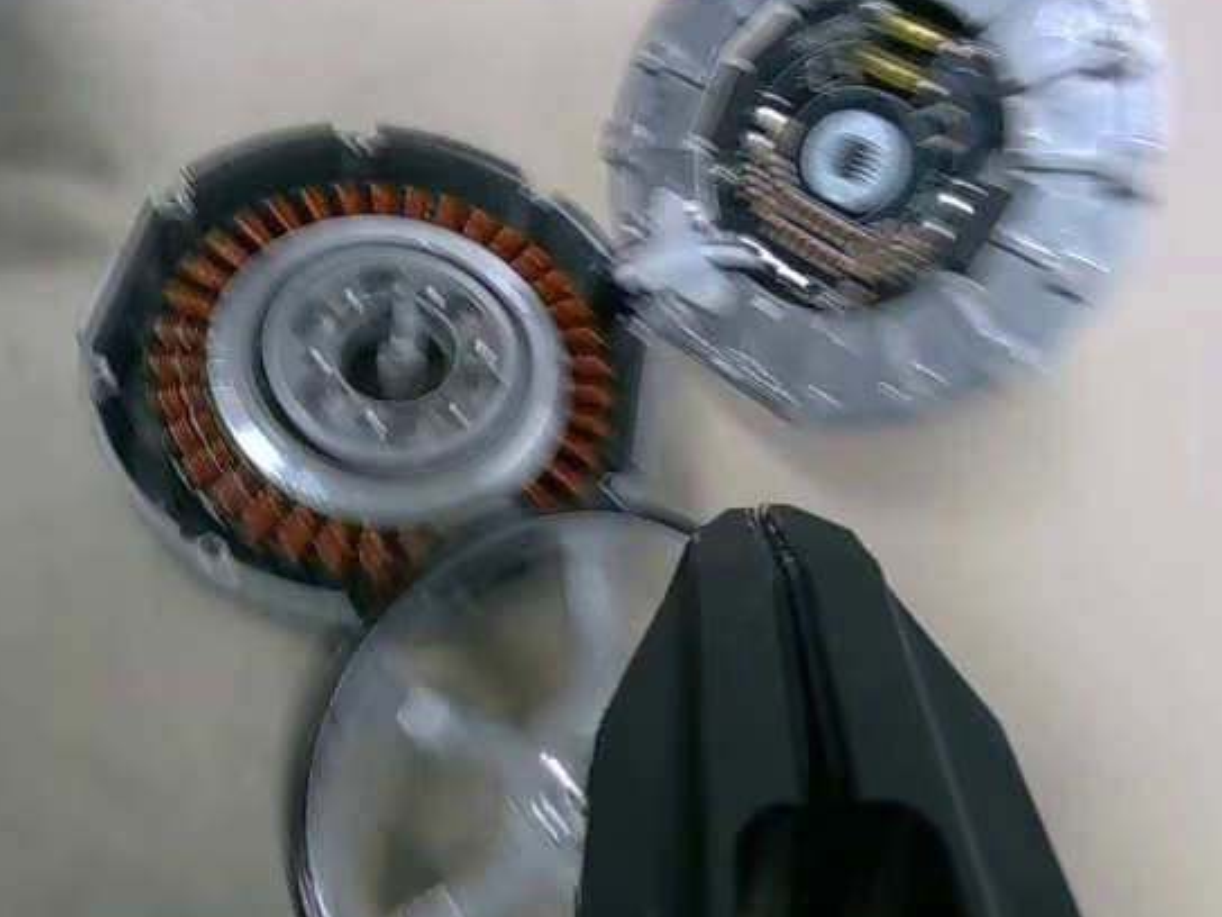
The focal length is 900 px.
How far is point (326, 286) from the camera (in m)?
0.156
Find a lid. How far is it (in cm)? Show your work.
Location: (886, 131)
Endpoints: (607, 158), (1155, 158)
Span in pixels = 1155 - 607 = 548 px
True span: about 9.3 cm
Distance = focal length * true span / span in pixels = 900 * 9.3 / 548 = 15.3 cm
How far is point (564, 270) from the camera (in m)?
0.178
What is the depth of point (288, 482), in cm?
14.1
